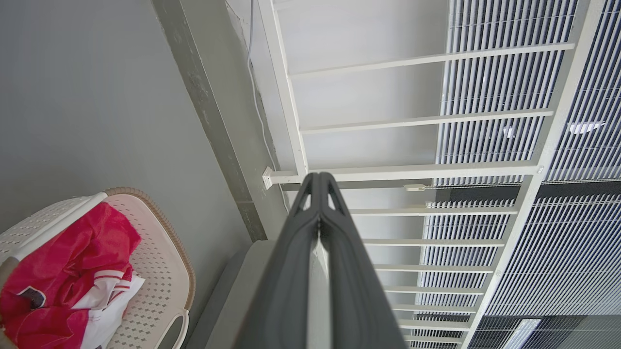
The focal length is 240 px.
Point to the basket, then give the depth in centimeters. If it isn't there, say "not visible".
(x=160, y=261), 44.3 centimeters

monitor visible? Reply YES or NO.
NO

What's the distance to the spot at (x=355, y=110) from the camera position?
Roughly 100.0 centimeters from the viewpoint.

